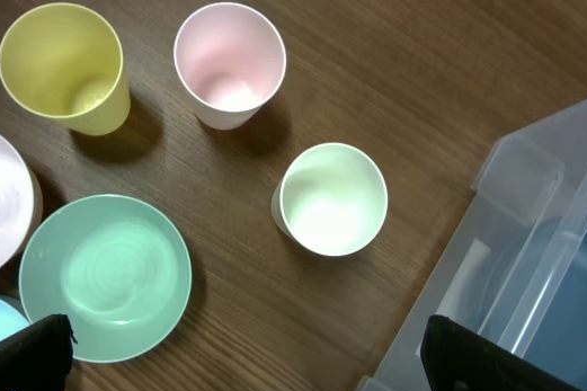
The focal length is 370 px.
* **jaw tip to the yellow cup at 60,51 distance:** 10.6in.
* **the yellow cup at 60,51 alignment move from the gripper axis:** Left by 5.6in, up by 2.2in.
